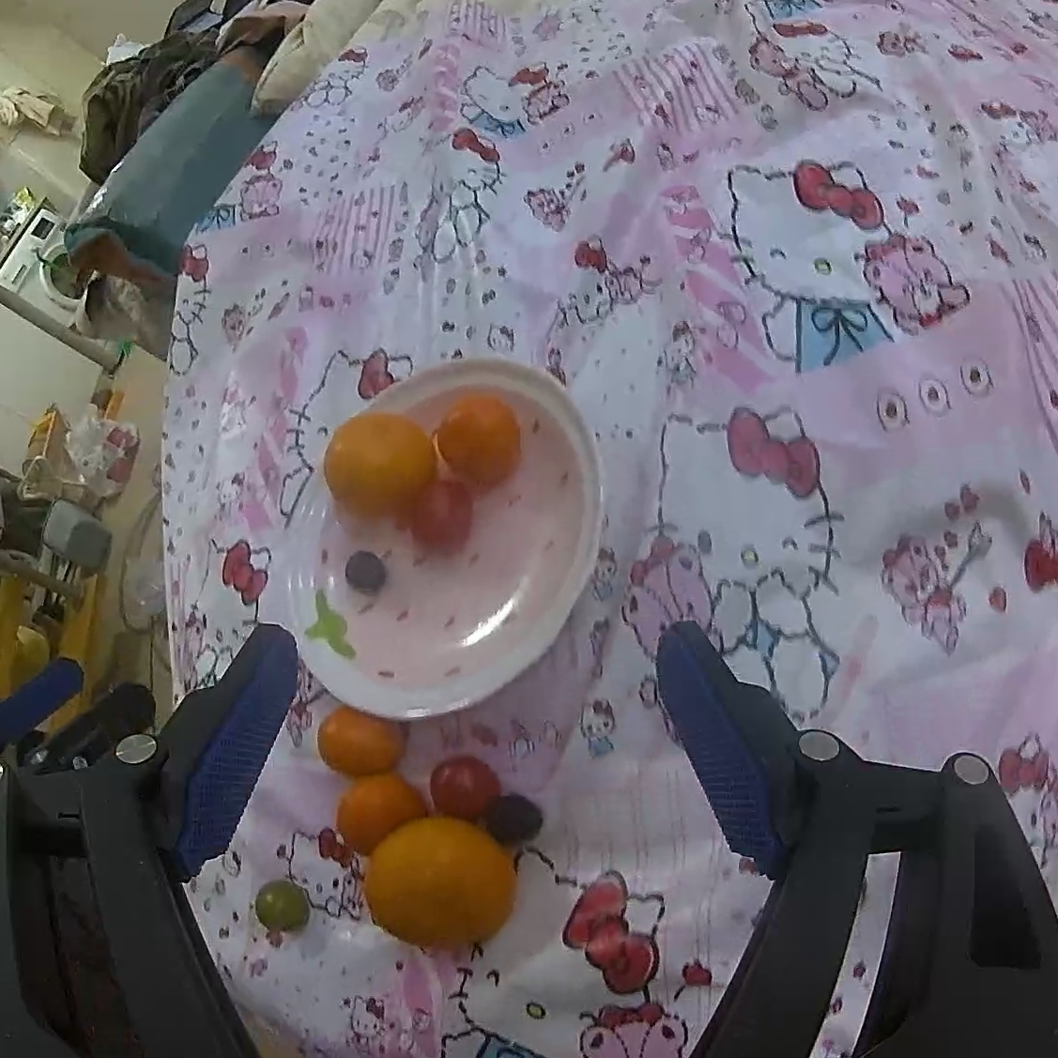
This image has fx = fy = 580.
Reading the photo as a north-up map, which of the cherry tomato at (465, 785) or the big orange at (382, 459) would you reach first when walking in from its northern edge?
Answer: the big orange
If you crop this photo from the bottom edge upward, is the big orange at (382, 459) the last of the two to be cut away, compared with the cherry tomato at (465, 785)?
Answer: yes
